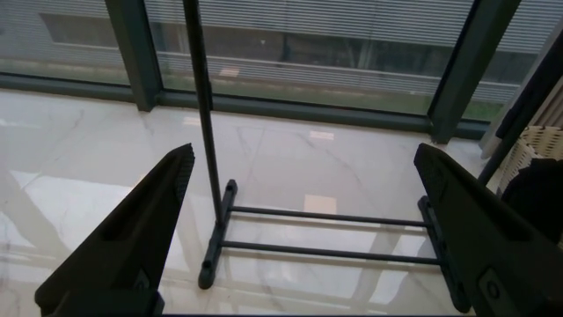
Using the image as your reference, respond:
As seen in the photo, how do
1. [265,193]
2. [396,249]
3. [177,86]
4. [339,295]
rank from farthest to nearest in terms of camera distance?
[177,86], [265,193], [396,249], [339,295]

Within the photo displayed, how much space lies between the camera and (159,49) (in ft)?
4.588

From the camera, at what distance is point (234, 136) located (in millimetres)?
1331

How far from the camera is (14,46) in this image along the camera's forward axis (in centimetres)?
144.7

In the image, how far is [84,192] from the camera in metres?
1.012

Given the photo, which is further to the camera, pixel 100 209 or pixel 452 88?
pixel 452 88

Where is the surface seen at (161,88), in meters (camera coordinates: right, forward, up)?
(-0.618, 1.506, 0.384)

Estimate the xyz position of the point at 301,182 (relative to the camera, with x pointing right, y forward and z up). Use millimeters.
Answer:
(87, 1127, -83)

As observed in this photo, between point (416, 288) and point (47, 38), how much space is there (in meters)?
1.906

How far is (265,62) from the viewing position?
137.7 cm

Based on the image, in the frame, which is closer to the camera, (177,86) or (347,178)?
(347,178)

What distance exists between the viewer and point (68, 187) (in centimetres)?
102.5

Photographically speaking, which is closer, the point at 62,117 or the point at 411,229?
the point at 411,229

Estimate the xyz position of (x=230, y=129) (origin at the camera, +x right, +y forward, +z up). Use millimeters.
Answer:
(-229, 1373, 155)

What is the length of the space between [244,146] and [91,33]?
0.921 meters

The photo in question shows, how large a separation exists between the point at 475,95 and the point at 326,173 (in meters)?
0.822

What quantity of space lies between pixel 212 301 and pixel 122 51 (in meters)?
1.129

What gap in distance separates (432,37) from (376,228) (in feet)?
2.827

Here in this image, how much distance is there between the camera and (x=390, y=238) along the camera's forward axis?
3.107ft

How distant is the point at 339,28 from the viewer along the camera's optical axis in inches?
48.82

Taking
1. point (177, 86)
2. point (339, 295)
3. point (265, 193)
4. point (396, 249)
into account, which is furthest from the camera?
point (177, 86)

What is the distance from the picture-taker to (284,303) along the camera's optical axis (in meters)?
0.769

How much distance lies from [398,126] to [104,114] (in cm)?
144.4
